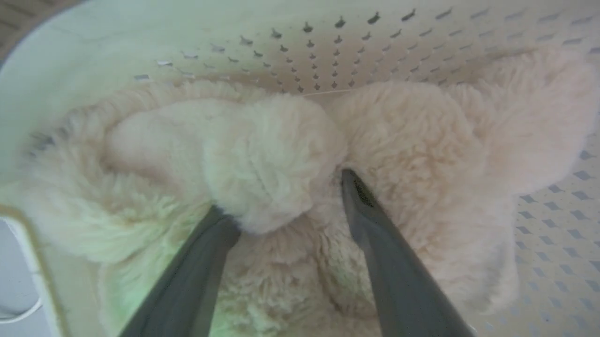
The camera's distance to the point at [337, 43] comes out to 10 cm.
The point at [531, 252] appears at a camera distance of 15 cm.
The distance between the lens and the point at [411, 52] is 11 cm.
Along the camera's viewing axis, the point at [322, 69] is 13 cm out.
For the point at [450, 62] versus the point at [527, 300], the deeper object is the point at [527, 300].
